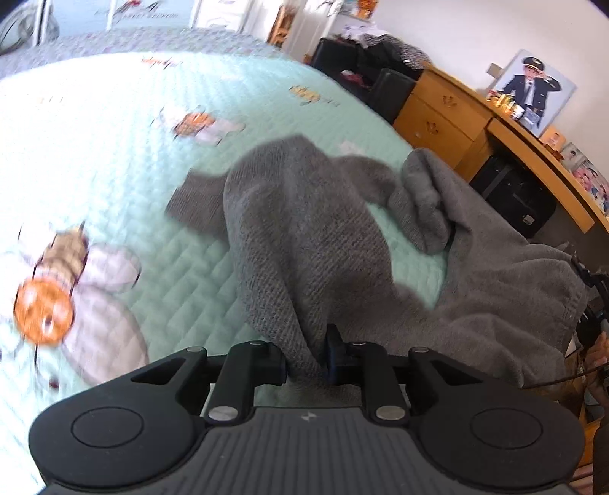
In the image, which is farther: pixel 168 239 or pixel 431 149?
pixel 431 149

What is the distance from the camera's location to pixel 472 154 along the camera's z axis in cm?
99.0

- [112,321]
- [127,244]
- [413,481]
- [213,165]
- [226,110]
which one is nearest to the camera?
[413,481]

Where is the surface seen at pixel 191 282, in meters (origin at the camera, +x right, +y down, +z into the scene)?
(-0.096, 0.014, 0.220)

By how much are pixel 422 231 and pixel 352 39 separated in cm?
183.4

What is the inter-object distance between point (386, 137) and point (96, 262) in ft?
1.965

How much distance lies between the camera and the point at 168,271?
0.218 m

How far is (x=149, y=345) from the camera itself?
176 millimetres

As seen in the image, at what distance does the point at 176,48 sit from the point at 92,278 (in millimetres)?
917

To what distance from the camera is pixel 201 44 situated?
0.759 m

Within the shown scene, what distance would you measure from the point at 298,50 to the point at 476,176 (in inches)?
86.89

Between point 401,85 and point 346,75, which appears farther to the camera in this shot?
point 346,75

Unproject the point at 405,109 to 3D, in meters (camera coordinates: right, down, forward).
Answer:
(0.466, -0.746, 1.164)

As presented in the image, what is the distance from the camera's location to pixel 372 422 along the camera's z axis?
0.191ft

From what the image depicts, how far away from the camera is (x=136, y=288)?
197mm

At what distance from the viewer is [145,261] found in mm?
214

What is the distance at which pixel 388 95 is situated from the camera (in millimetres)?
1123

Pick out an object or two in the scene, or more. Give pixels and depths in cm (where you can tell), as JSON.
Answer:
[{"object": "grey knitted sweater", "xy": [305, 228]}, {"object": "mint quilted bedspread", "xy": [114, 152], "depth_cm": 27.9}]
